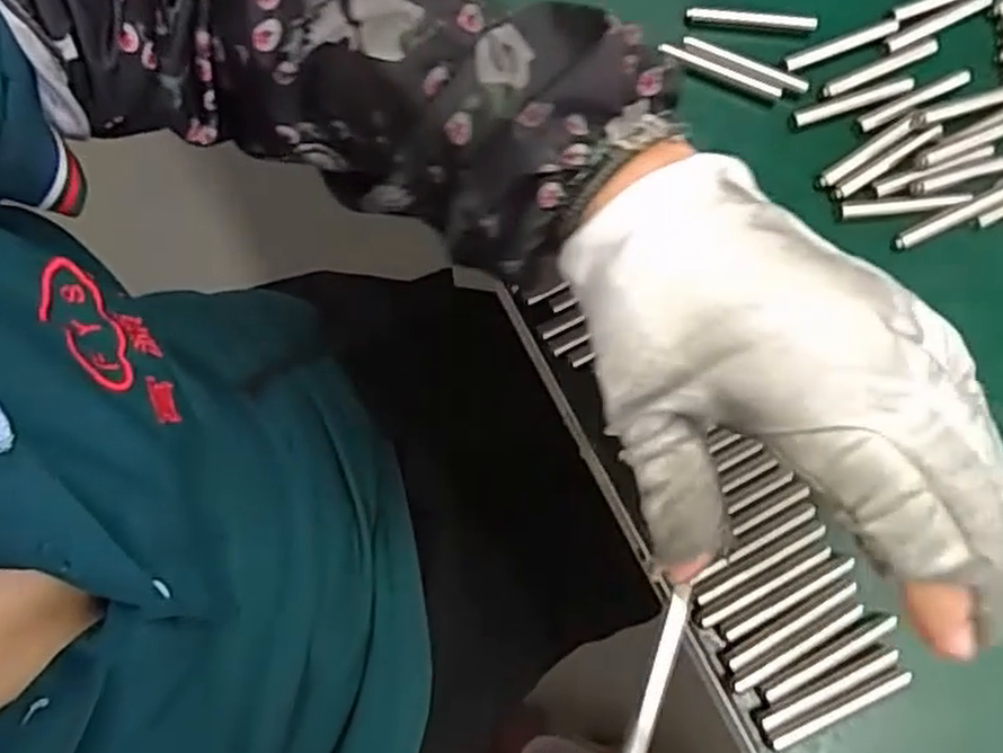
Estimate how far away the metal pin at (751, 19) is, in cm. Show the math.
Edge pixels: (683, 16), (818, 27)
Real size ≈ 6.1 cm
Size in the image = sqrt((818 - 683)^2 + (27 - 16)^2) = 135 px
Focal length ≈ 780 px
Depth = focal length * real size / size in the image = 780 * 6.1 / 135 = 35.2 cm
